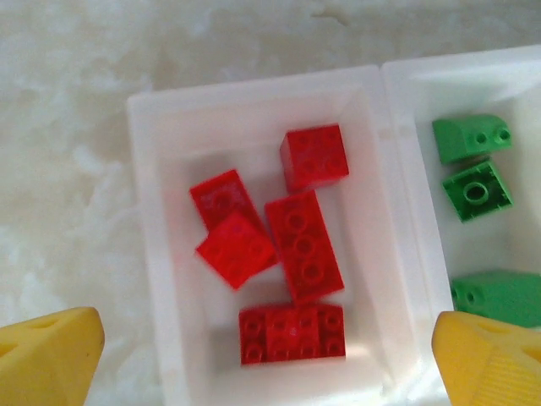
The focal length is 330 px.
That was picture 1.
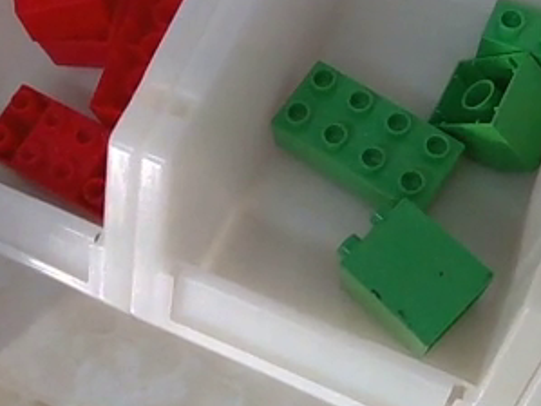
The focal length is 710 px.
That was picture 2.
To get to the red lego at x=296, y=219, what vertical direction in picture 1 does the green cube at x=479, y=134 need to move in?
down
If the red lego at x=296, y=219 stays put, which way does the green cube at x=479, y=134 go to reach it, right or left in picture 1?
left
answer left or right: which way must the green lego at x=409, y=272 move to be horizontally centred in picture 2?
left
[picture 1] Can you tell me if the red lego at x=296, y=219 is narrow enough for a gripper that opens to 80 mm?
Yes.
